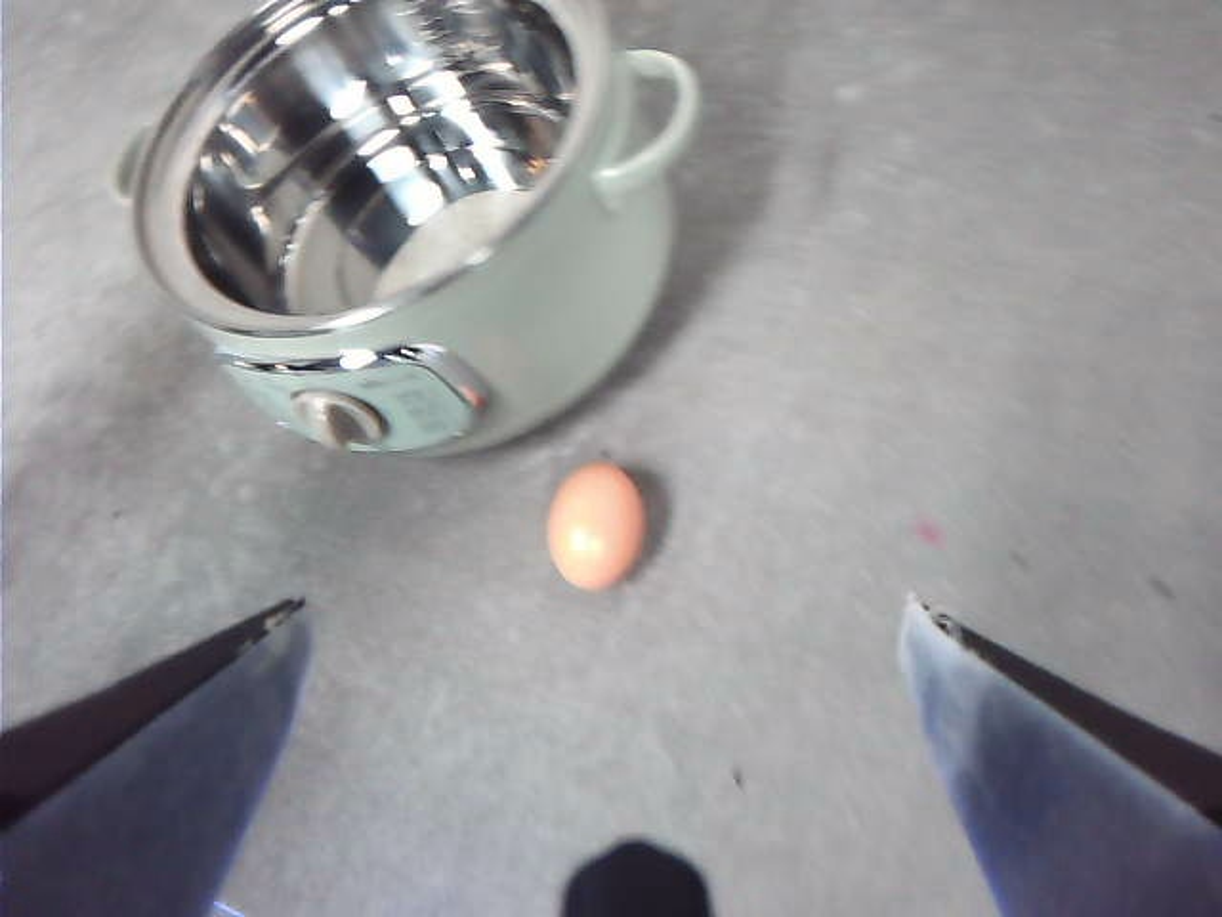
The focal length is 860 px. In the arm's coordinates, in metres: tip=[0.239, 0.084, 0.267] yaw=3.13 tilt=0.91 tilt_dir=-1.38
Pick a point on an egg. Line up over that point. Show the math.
Egg: at (596, 524)
Where the gripper would land: (774, 822)
Gap right in the image: about -0.064 m
Gap up in the image: about 0.117 m
Image right, in the arm's axes = (cos(yaw), sin(yaw)) = (cos(3.13), sin(3.13)) = (-1.000, 0.012)
Image up, in the arm's axes = (-sin(yaw), cos(yaw)) = (-0.012, -1.000)
Move = gap right * image right + gap up * image up = -0.064 * (-1.000, 0.012) + 0.117 * (-0.012, -1.000) = (0.063, -0.118) m
Goal = tip + move = (0.239, 0.084) + (0.063, -0.118) = (0.302, -0.034) m
Distance to move = sqrt(0.063^2 + (-0.118)^2) = 0.134 m
Lined up already (within 0.02 m)? 0.134 >= 0.02, so no
